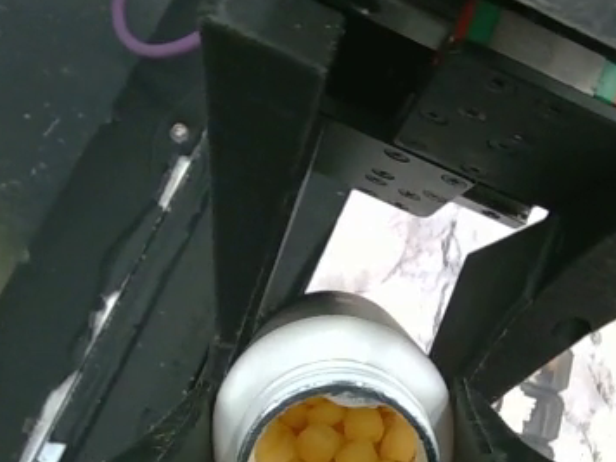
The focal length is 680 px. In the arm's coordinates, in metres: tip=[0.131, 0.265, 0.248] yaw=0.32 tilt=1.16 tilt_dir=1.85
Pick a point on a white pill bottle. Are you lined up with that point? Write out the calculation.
White pill bottle: at (333, 345)
Where the gripper would land if lowered vertically: (338, 408)
Error right in the picture ≈ -0.002 m
Error up in the picture ≈ 0.008 m
Picture right, in the arm's axes = (cos(yaw), sin(yaw)) = (cos(0.32), sin(0.32)) = (0.949, 0.315)
Picture up, in the arm's axes = (-sin(yaw), cos(yaw)) = (-0.315, 0.949)
Move = error right × picture right + error up × picture up = -0.002 × (0.949, 0.315) + 0.008 × (-0.315, 0.949) = (-0.004, 0.007) m
Goal = tip + move = (0.131, 0.265) + (-0.004, 0.007) = (0.127, 0.272) m
Length of the move = √((-0.004)² + 0.007²) = 0.008 m
Lined up (within 0.02 m)? 0.008 < 0.02, so yes
